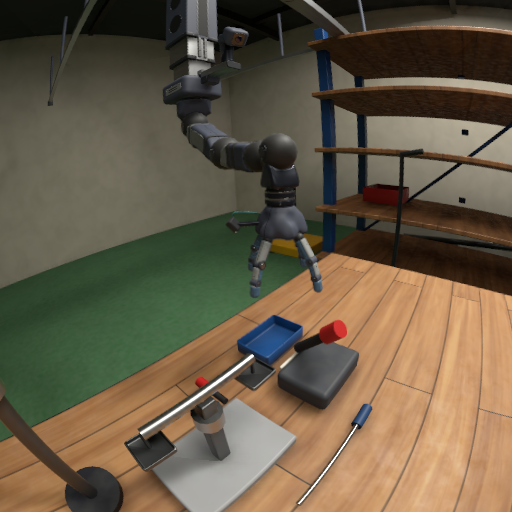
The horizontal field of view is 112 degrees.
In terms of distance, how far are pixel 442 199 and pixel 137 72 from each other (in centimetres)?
596.7

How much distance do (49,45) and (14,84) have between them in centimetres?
92.3

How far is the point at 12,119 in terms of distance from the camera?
247.5 centimetres

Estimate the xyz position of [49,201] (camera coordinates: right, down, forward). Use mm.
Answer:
(-3445, -909, 3375)

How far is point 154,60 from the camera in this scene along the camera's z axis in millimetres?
4028

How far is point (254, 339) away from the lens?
662mm

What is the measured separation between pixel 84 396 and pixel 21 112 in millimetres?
4343

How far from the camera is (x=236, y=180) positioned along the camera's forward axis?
6434mm

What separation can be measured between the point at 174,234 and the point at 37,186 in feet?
9.09

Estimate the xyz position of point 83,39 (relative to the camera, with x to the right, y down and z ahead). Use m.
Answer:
(-3.101, -3.891, 2.834)

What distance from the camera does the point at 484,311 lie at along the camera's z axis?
0.64 meters

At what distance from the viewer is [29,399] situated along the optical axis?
1192 mm

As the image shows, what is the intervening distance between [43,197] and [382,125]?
19.081ft

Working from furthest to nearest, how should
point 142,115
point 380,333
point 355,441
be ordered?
point 142,115, point 380,333, point 355,441

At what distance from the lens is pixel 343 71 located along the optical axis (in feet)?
12.37

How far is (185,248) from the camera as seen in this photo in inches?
161.48

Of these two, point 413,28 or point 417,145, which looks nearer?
point 413,28

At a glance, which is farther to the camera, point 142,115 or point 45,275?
point 142,115

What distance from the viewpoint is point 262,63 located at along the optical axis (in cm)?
238.1

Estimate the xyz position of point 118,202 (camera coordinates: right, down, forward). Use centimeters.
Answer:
(-256.6, -99.9, 438.0)

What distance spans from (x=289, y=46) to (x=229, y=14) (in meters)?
1.59

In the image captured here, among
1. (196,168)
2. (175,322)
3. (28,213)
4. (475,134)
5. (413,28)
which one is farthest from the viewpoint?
(196,168)

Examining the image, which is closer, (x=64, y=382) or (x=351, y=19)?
(x=64, y=382)
